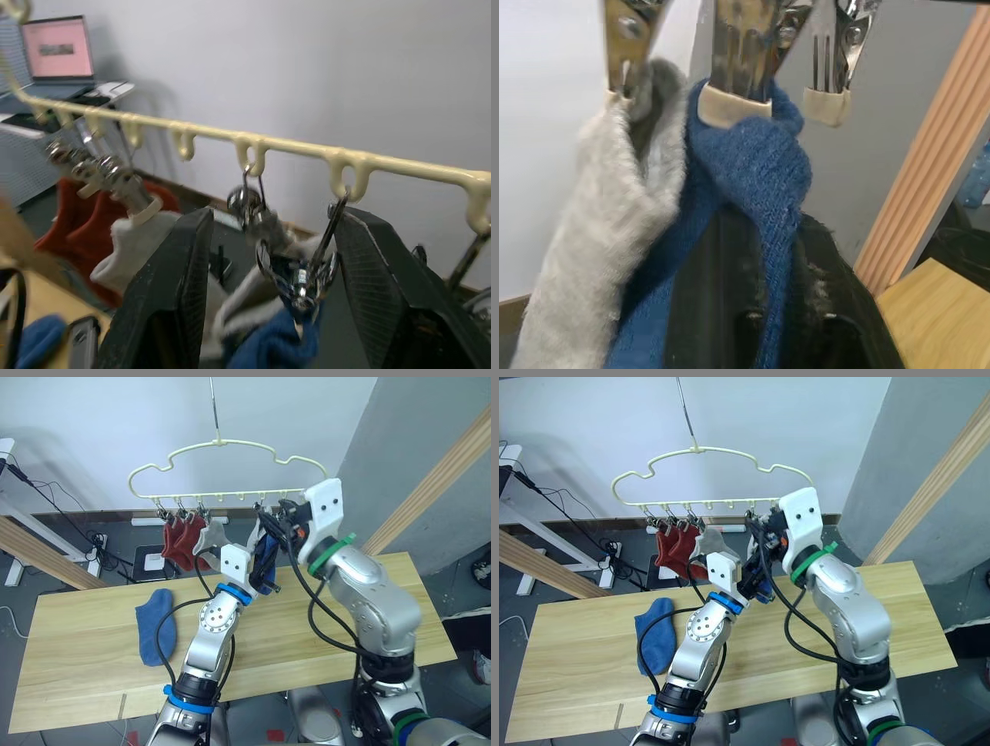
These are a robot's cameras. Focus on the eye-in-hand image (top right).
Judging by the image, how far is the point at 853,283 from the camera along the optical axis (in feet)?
0.236

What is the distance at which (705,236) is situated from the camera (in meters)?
0.072

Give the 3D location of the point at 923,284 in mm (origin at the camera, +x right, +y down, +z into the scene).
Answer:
(192, 107, 415)

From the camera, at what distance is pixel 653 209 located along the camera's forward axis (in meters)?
0.078

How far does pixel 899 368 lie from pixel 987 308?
0.410m

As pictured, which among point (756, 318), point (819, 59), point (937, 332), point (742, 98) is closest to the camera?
point (756, 318)

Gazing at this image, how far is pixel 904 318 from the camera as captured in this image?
1.189 feet

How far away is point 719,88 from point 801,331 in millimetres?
62

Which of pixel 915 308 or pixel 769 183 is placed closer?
pixel 769 183

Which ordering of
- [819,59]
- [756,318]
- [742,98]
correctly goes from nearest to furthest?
[756,318], [742,98], [819,59]

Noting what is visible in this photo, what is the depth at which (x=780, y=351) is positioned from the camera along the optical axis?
0.065m

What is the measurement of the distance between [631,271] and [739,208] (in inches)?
1.12

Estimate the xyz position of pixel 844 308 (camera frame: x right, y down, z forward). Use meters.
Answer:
(0.017, 0.021, 0.065)

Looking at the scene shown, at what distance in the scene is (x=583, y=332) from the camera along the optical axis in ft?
0.288

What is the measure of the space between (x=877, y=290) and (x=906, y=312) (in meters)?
0.039

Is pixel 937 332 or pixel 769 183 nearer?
pixel 769 183

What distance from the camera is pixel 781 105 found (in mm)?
100

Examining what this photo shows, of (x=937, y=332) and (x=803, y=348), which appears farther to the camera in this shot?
(x=937, y=332)

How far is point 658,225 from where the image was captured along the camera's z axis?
79mm

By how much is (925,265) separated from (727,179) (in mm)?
441

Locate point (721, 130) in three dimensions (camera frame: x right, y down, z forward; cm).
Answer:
(-0.6, -1.3, 9.0)

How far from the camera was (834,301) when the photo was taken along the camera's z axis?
0.214ft
